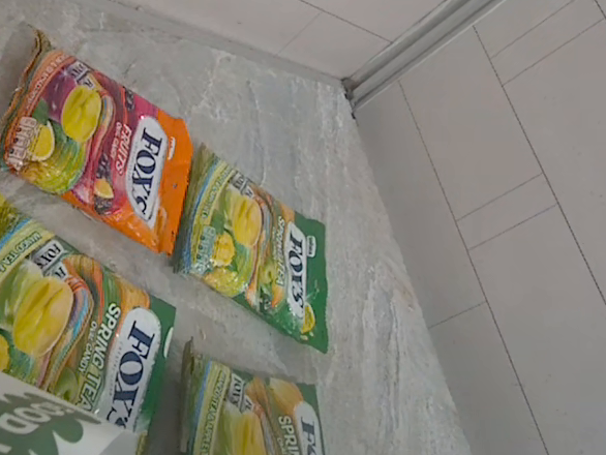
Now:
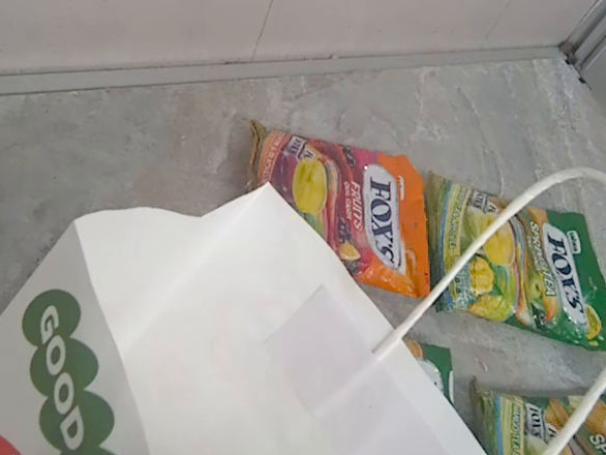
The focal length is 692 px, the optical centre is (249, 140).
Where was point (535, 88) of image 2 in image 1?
[313, 106]
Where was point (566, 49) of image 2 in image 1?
[347, 84]
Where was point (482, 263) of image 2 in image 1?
[227, 238]
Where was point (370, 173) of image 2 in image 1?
[145, 124]
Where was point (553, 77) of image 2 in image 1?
[331, 103]
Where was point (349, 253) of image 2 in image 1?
[102, 190]
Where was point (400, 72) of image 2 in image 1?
[199, 46]
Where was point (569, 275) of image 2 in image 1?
[299, 273]
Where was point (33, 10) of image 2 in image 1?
out of view
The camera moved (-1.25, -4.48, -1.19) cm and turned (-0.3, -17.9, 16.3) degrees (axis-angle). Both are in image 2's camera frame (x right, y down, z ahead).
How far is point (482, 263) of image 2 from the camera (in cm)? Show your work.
Match in image 1: (227, 238)
Lens distortion: small, but non-square pixels can throw off triangulation
Depth by eye ~ 58.3 cm
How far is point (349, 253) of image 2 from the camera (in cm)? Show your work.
Match in image 1: (102, 190)
Lens distortion: small, but non-square pixels can throw off triangulation
Depth by eye ~ 55.2 cm
